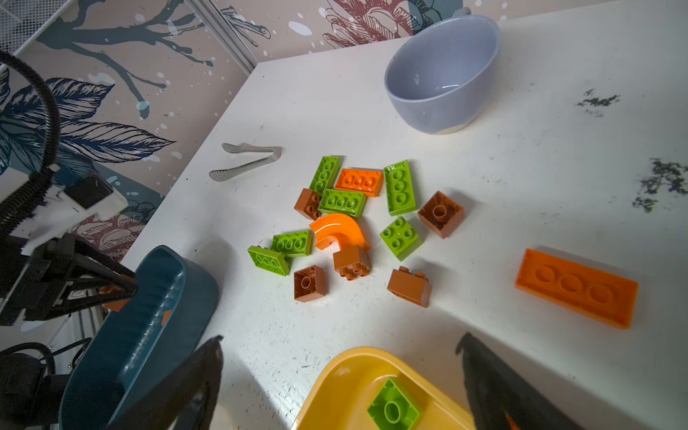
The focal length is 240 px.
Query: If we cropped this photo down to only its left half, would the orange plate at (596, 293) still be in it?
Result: no
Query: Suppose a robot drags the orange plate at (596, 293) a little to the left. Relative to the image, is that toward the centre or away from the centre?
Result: toward the centre
